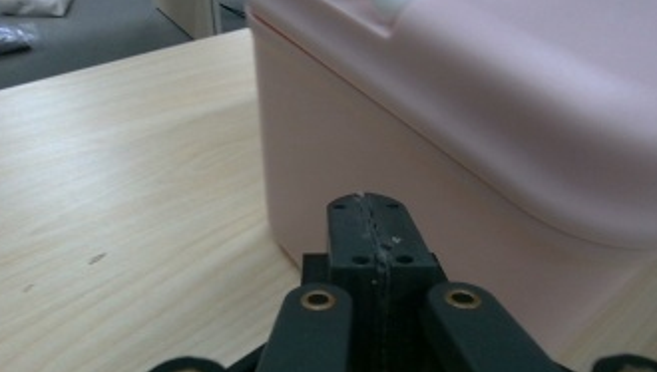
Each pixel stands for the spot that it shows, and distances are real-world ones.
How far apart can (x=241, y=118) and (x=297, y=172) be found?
0.513 ft

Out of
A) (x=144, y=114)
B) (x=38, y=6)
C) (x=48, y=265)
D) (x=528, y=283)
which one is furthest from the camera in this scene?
(x=38, y=6)

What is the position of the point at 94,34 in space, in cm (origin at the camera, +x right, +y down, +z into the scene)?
(-93.9, -60.7, 174.1)

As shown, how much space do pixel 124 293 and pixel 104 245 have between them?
3.6cm

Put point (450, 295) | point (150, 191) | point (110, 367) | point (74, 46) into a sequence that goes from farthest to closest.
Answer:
point (74, 46)
point (150, 191)
point (110, 367)
point (450, 295)

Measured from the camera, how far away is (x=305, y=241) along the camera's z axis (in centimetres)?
21.2

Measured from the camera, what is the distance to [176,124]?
1.041ft

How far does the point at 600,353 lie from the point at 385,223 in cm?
18.1

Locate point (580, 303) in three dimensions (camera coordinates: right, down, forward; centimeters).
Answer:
(6.0, 2.8, 10.1)

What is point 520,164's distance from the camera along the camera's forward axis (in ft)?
0.278

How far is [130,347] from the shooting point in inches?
7.58

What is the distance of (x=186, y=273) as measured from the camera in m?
0.223

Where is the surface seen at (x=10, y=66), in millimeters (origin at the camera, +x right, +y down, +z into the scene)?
(-1124, -422, 1528)

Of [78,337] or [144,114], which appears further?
[144,114]

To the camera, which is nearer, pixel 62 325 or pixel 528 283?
pixel 528 283

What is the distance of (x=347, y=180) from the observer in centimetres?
16.6

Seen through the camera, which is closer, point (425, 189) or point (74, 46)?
point (425, 189)

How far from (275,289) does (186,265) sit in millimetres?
50

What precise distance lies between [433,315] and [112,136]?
292 millimetres

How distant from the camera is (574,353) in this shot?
0.676ft

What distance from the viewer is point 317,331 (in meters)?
0.063

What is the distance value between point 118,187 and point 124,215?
0.025m

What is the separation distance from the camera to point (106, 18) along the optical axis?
6.091ft
